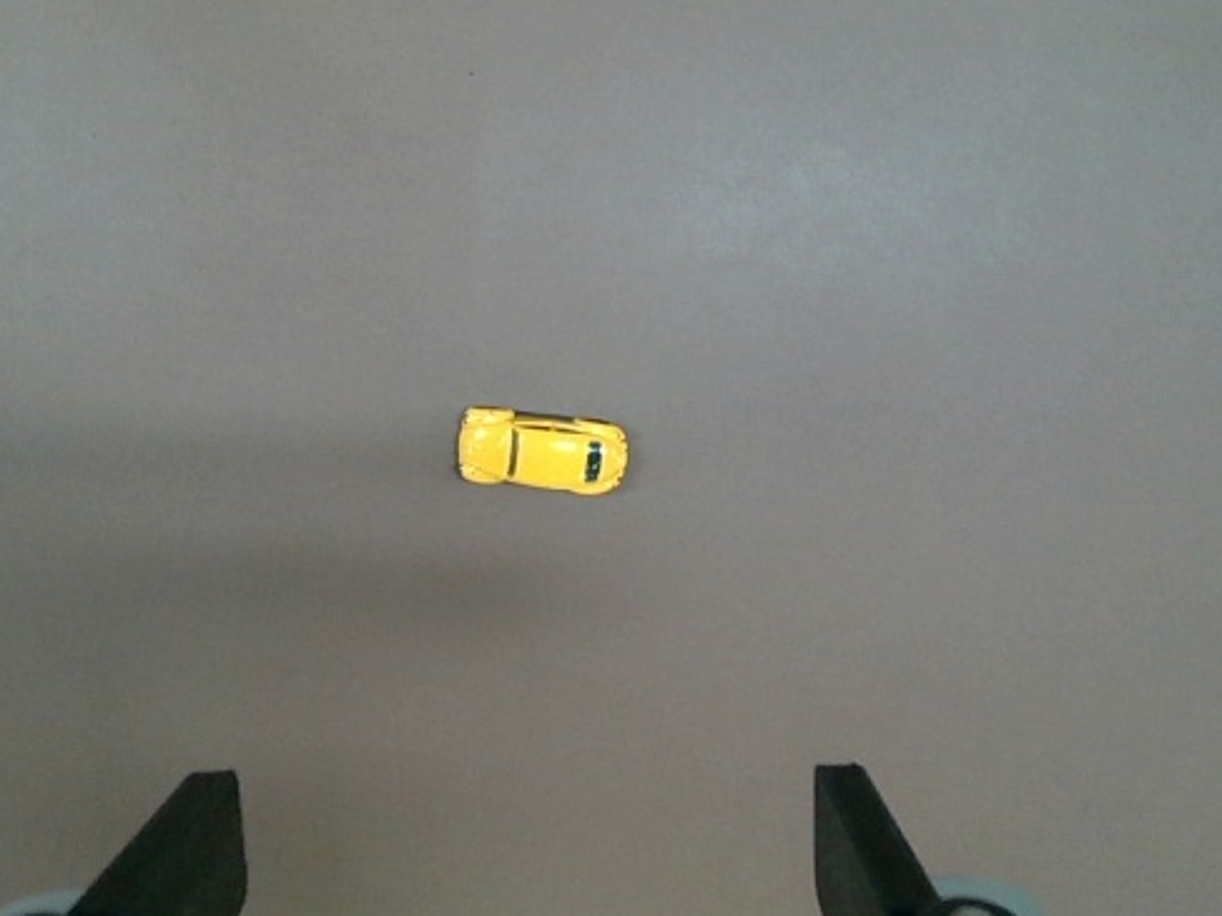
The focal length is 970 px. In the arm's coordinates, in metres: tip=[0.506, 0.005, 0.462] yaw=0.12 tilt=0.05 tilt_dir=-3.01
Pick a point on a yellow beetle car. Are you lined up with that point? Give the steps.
Yellow beetle car: at (575, 455)
Going straight down, the gripper lands at: (605, 442)
Offset right in the picture: about -0.018 m
Offset up in the picture: about -0.007 m
Picture right, in the arm's axes = (cos(yaw), sin(yaw)) = (cos(0.12), sin(0.12)) = (0.993, 0.120)
Picture up, in the arm's axes = (-sin(yaw), cos(yaw)) = (-0.120, 0.993)
Move = offset right * picture right + offset up * picture up = -0.018 * (0.993, 0.120) + (-0.007) * (-0.120, 0.993) = (-0.017, -0.009) m
New position = tip + move = (0.506, 0.005) + (-0.017, -0.009) = (0.489, -0.004) m
Length of the move = sqrt((-0.017)^2 + (-0.009)^2) = 0.019 m
Lined up (within 0.02 m)? 0.019 < 0.02, so yes
